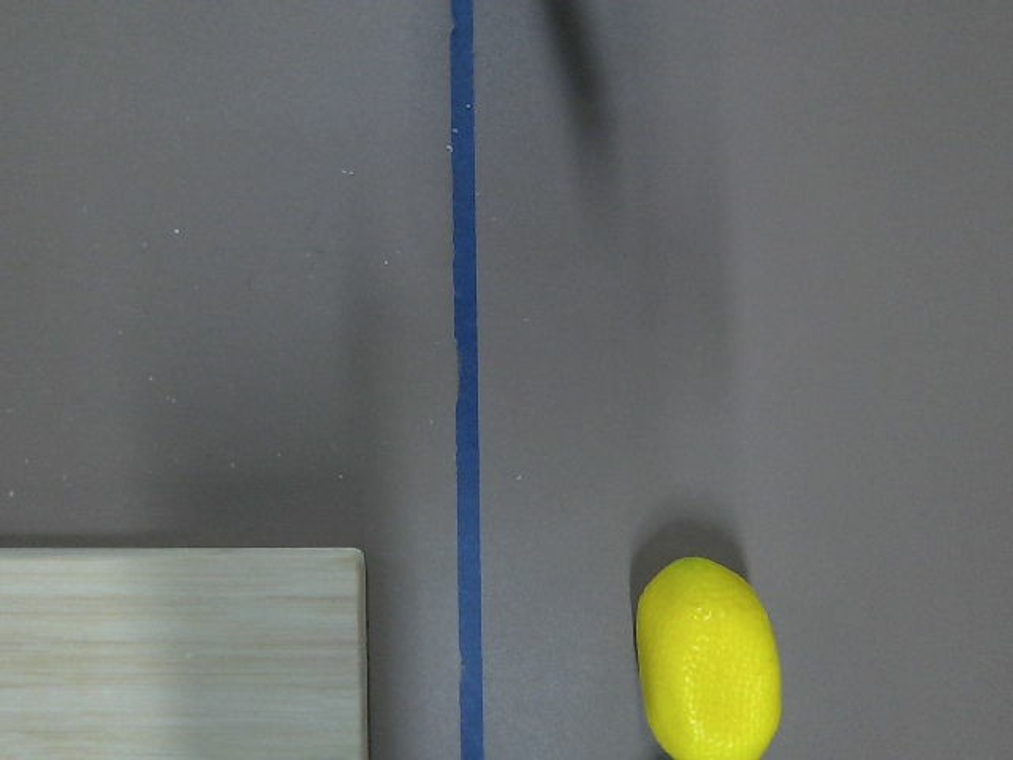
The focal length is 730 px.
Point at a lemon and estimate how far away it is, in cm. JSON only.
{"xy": [708, 661], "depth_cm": 27.9}
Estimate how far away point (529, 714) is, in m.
0.322
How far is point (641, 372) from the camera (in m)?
0.321
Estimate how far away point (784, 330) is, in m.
0.321
